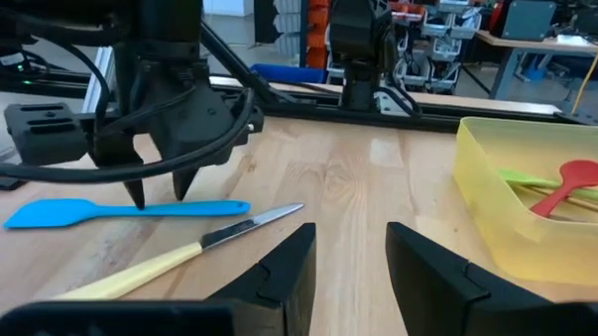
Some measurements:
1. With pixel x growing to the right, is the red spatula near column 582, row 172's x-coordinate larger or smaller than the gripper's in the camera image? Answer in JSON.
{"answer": "larger"}
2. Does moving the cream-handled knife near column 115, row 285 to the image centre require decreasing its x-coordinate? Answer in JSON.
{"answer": "no"}
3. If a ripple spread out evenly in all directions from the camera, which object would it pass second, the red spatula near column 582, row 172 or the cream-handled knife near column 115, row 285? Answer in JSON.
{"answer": "the red spatula"}
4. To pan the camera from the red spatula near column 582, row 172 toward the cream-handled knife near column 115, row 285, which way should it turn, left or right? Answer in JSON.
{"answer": "left"}
